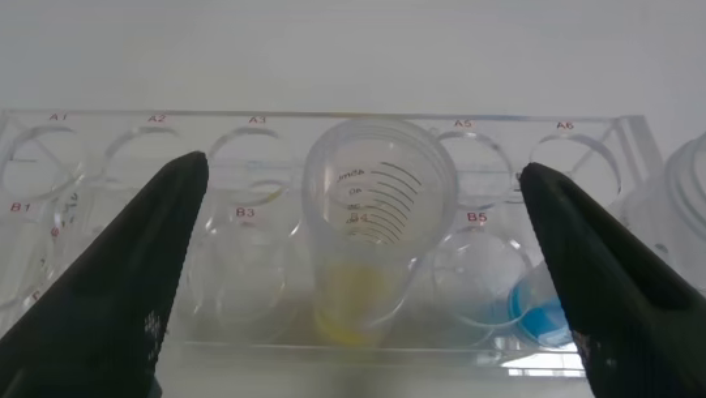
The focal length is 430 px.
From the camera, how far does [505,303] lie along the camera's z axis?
0.183 m

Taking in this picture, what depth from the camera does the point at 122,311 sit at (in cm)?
6.8

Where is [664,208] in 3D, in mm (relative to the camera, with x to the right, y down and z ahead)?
(67, 2, 94)

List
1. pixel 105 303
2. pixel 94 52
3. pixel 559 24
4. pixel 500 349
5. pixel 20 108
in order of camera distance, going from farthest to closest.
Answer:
pixel 559 24 > pixel 94 52 > pixel 20 108 > pixel 500 349 > pixel 105 303

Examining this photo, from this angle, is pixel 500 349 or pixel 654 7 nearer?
pixel 500 349

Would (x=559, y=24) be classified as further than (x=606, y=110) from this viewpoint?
Yes

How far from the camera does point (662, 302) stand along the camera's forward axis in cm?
7.5

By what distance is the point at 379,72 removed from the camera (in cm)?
26.0

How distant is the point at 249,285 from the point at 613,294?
5.56 inches

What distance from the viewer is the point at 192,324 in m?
0.182

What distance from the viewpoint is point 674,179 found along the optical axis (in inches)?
3.59

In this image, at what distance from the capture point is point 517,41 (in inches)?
10.89

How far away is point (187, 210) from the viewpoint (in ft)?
0.312

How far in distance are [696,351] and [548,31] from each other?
265 millimetres

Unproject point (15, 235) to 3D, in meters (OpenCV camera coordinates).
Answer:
(-0.168, 0.018, 0.200)

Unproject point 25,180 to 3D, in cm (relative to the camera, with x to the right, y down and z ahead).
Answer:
(-17.4, -1.0, 21.3)

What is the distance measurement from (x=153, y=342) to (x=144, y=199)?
0.097ft

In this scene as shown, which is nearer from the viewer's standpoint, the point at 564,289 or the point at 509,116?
the point at 564,289

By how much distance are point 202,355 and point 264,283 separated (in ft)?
0.130

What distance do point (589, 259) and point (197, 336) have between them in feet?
0.513

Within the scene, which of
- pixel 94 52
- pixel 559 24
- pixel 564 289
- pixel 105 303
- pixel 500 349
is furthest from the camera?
pixel 559 24

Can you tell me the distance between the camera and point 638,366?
2.86 inches

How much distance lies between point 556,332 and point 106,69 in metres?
0.278
